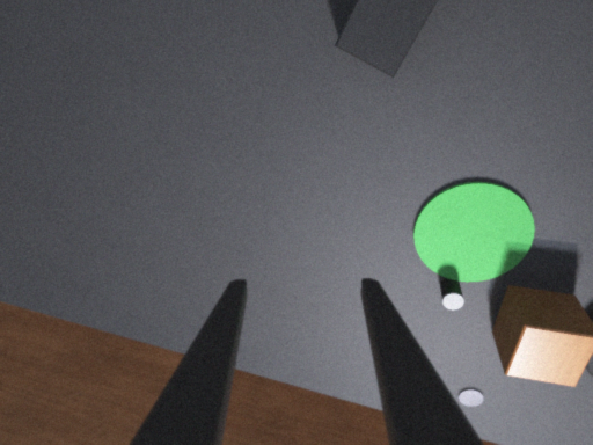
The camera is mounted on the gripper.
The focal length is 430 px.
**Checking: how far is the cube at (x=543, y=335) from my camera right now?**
roughly 12.4 inches

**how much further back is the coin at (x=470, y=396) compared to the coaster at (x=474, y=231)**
roughly 3.3 inches

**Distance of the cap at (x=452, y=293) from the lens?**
roughly 13.7 inches

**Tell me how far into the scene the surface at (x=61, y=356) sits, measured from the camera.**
roughly 32.8 inches

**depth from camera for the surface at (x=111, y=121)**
roughly 14.1 inches

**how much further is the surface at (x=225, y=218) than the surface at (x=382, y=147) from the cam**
roughly 2.2 inches

